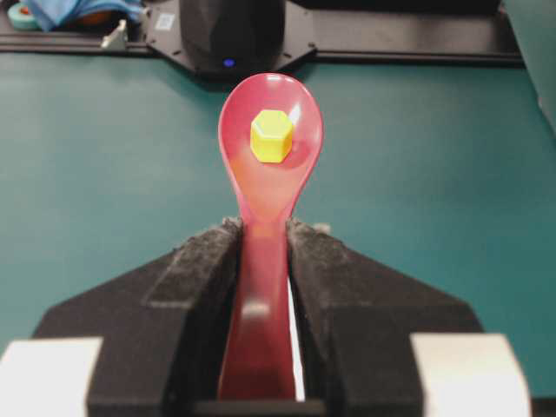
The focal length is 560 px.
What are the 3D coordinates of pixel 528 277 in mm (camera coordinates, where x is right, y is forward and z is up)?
(219, 485, -52)

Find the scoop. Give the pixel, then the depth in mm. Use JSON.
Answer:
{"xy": [270, 174], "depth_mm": 186}

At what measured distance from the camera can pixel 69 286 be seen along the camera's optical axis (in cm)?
44.1

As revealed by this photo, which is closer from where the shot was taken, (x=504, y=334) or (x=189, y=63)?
(x=504, y=334)

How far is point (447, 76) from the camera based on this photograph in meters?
0.70

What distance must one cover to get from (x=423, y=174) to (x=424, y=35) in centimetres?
29.1

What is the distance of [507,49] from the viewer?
2.494ft

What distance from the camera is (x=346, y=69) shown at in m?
0.69

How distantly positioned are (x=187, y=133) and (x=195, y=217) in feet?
0.39

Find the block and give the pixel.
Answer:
[271,135]

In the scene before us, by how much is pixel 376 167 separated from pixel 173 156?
0.667 ft

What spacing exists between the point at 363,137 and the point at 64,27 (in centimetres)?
39.7

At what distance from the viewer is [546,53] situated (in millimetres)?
649

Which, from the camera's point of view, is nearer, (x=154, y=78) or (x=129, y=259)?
(x=129, y=259)

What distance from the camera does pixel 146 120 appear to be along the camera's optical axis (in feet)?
1.94

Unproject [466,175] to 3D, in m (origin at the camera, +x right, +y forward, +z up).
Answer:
(0.195, 0.572, 0.041)

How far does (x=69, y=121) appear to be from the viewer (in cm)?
58.0

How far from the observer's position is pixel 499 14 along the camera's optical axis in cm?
83.0

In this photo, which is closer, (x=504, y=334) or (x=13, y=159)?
(x=504, y=334)
